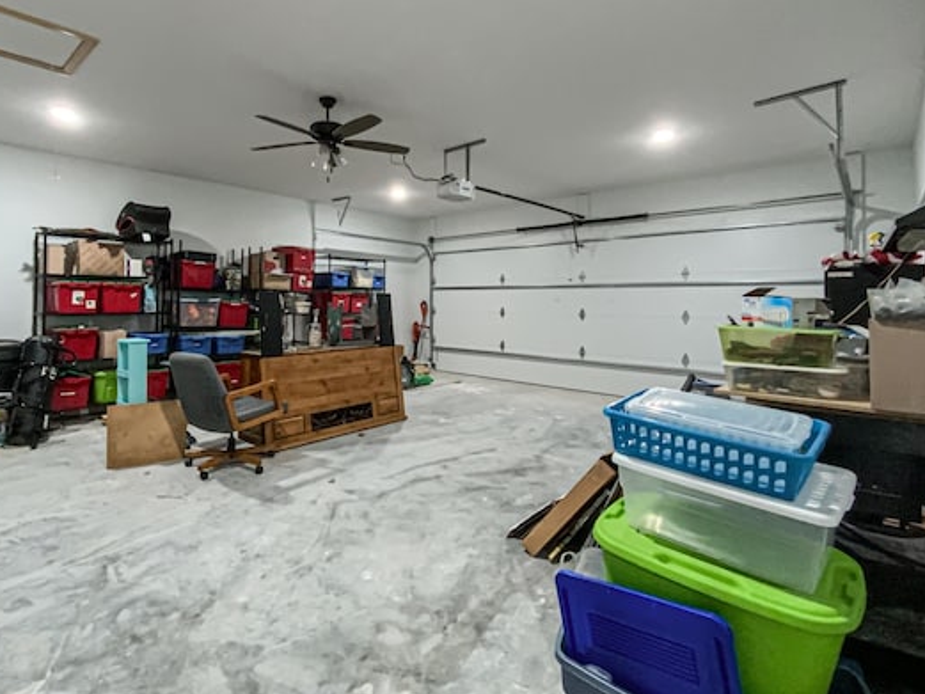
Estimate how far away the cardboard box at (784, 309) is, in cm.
181.5
